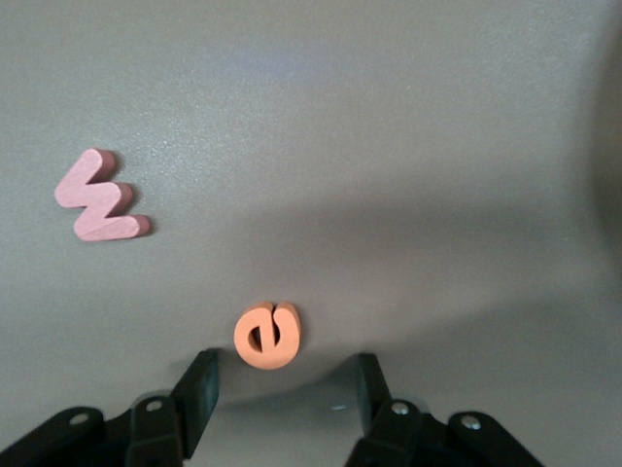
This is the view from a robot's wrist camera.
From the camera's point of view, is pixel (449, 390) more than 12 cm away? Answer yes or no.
yes
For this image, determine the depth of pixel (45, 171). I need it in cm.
14.7 cm
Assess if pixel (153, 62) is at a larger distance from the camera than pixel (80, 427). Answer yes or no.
yes
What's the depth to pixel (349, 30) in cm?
13.6 cm
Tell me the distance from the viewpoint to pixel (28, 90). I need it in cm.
14.3 cm
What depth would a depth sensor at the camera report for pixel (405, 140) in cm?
14.0 cm
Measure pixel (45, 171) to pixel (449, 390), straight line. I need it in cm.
18.3 cm
